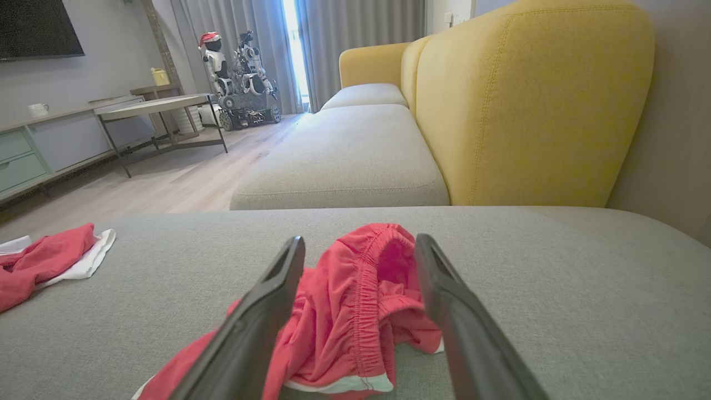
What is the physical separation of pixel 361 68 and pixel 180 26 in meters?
2.405

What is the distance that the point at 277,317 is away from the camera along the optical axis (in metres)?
0.082

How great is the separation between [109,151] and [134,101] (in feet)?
1.777

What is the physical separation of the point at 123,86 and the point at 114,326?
10.692 feet

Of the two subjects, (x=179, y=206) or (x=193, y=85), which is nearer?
(x=179, y=206)

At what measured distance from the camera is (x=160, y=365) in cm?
24.4

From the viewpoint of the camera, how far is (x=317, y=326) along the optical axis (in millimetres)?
193

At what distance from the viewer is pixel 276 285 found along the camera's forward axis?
84 millimetres

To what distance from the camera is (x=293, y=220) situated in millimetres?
455

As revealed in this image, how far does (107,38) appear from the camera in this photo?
2332 mm

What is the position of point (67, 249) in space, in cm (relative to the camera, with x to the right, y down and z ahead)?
(-45.9, 4.3, 41.5)

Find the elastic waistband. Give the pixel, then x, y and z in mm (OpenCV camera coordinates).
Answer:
(361, 300), at (4, 56, 197)

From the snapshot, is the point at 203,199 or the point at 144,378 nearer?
the point at 144,378

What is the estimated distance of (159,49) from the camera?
2866 millimetres

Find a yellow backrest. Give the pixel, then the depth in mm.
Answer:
[527, 100], 469 mm

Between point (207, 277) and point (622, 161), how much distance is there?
2.445 feet

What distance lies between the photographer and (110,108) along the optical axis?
2.022 metres

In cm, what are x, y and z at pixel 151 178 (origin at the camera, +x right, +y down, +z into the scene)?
(-145.4, -31.5, 190.8)

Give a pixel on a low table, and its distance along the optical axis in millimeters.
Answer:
[150, 105], 1871 millimeters
